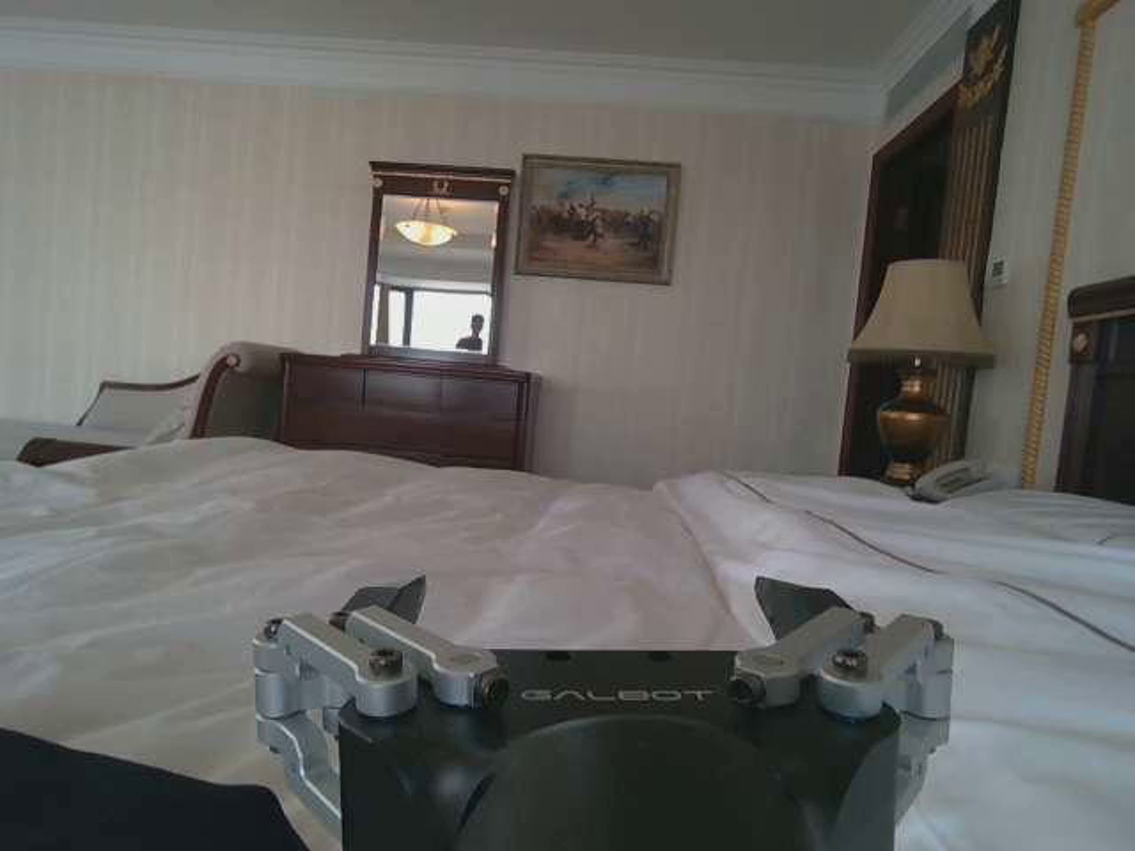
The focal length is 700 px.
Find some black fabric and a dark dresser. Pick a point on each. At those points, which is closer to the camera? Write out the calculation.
Black fabric: pixel (64, 798), depth ≈ 31.9 cm
Dark dresser: pixel (431, 412), depth ≈ 312.2 cm
Compare the depths: 31.9 < 312.2
Closer to the camera: black fabric
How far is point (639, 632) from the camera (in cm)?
62.3
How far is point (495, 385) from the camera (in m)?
3.10
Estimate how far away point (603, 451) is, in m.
3.57
